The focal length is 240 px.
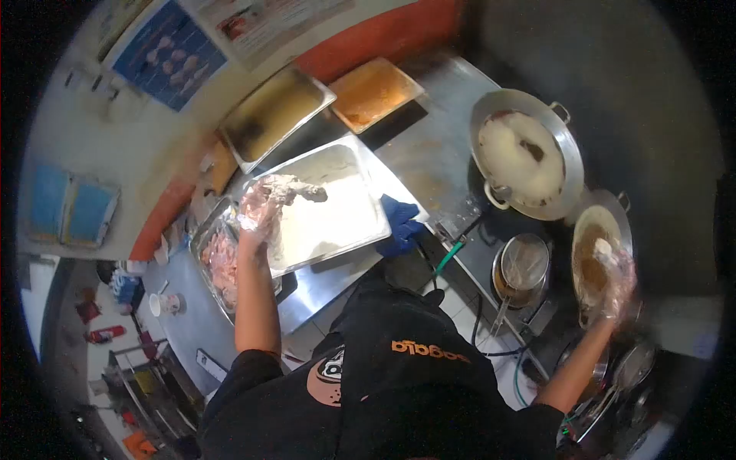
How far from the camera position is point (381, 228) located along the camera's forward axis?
0.520 metres

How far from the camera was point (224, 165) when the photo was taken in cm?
66.4

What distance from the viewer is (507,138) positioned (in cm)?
66.7

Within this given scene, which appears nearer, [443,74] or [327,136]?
[327,136]

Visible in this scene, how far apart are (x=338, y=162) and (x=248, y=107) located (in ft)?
1.336

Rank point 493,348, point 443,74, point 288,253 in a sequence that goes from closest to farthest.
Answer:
point 288,253, point 443,74, point 493,348

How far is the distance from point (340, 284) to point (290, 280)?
0.148 m

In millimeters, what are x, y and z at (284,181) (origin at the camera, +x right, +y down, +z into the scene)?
(-135, -73, 324)

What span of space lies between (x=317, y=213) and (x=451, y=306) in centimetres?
111.9

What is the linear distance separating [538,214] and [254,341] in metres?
0.844

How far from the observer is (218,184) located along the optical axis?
0.676m

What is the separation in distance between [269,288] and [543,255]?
35.32 inches

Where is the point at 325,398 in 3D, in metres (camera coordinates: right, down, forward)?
(-0.049, 0.167, 0.187)

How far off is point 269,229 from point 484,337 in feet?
5.005

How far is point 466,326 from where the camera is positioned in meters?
1.381

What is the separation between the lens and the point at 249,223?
1.042 ft

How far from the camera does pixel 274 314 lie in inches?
15.83

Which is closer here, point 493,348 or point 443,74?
point 443,74

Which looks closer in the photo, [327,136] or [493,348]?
[327,136]

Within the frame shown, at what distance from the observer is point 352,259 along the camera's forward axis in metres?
0.653

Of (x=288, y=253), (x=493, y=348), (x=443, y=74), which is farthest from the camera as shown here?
(x=493, y=348)

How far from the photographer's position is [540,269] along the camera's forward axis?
0.724 m

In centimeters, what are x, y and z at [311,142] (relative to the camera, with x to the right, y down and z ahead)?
(-18.9, -26.2, 64.1)
